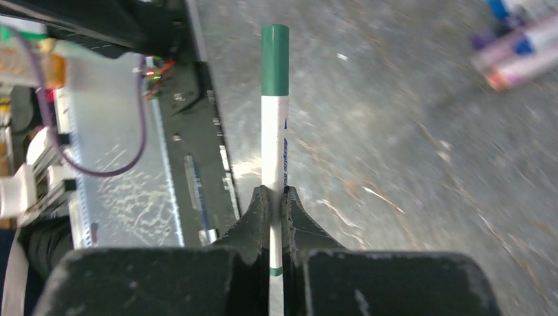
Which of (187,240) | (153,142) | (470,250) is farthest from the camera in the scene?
(153,142)

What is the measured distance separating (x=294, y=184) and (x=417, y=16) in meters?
0.17

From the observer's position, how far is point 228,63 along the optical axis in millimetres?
335

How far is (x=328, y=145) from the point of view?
256 mm

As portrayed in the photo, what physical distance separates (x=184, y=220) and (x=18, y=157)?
349.4cm

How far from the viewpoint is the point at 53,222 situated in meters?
0.83

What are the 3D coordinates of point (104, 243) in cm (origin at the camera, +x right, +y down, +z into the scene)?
(-33.5, 16.5, 57.1)

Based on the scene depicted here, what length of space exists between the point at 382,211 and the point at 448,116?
8.2 cm

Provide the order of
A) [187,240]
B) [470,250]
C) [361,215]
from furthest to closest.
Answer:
[187,240] > [361,215] > [470,250]

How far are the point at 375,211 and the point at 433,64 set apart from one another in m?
0.11

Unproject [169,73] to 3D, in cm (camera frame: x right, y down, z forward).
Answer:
(-14.5, -11.2, 39.5)

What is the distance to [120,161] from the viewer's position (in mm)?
517

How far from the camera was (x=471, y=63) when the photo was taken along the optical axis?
18.7 cm

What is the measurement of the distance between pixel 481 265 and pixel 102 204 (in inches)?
24.06

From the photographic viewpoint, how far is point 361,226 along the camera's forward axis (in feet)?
0.78

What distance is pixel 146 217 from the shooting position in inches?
18.15

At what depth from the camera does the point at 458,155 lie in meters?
0.19

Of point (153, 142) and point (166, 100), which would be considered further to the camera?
point (153, 142)

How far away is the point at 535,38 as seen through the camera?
15.0 centimetres

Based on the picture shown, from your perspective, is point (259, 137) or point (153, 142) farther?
point (153, 142)

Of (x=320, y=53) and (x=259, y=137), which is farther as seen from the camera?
(x=259, y=137)

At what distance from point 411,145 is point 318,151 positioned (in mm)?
78

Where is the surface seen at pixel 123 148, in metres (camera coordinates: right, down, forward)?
(-0.265, -0.016, 0.508)
